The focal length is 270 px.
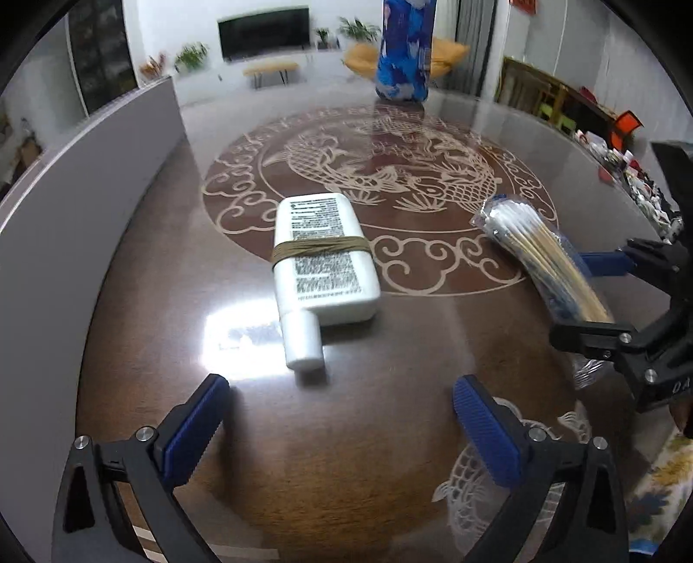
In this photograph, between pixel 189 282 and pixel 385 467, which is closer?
pixel 385 467

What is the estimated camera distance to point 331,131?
257 millimetres

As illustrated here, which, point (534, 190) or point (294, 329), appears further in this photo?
point (534, 190)

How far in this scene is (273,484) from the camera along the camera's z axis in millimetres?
94

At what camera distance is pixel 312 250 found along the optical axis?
0.451 ft

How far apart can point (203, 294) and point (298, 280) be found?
2.45 inches

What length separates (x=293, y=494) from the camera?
3.61 inches

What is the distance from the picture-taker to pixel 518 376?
119mm

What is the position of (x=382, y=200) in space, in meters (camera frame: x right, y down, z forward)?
(0.031, -0.074, 0.188)

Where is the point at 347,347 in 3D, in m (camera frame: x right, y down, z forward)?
(0.004, 0.023, 0.129)

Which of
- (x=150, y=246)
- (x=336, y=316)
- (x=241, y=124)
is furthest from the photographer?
(x=241, y=124)

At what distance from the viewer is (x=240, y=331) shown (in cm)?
13.2

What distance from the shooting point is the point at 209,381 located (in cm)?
10.3

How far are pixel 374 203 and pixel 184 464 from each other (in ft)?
0.623

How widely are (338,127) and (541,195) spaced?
24.3 centimetres

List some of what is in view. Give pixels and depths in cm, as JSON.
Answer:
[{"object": "white bottle", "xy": [322, 260], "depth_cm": 13.5}]

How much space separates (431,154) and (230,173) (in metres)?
0.198

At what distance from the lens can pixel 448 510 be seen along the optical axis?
0.281ft
